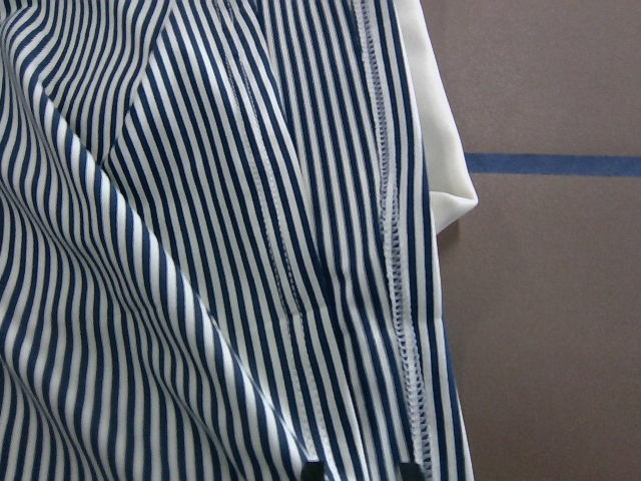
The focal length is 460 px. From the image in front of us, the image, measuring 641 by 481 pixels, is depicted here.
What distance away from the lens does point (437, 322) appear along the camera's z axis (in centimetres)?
18.2

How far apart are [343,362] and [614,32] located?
0.207 metres

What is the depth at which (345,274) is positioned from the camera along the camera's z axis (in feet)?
0.608

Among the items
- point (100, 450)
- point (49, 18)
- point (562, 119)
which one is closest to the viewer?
point (100, 450)

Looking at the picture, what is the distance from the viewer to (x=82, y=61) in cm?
23.5

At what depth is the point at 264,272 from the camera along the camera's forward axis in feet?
0.637

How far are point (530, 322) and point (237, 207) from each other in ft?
0.427

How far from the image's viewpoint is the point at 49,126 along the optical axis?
210 millimetres

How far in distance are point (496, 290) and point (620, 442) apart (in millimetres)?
70

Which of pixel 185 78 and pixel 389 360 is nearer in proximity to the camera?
pixel 389 360

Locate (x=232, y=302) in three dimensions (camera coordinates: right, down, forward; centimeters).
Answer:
(-3.7, 2.6, 19.3)

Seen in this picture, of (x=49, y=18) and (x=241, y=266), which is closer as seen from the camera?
(x=241, y=266)

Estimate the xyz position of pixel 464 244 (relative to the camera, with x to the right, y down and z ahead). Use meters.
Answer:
(0.061, 0.002, 0.199)

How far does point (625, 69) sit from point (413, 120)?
11.1 cm

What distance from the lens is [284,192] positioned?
20.0 cm

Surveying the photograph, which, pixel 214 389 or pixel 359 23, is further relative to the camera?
pixel 359 23

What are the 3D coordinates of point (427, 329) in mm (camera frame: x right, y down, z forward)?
(41, 35, 182)

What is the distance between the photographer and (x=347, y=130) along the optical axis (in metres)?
0.209

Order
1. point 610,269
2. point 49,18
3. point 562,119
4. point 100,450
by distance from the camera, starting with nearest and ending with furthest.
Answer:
point 100,450 → point 610,269 → point 562,119 → point 49,18

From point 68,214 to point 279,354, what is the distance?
0.352 ft

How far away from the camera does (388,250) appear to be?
0.595 ft

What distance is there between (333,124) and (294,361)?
0.105m

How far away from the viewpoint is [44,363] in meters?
0.184
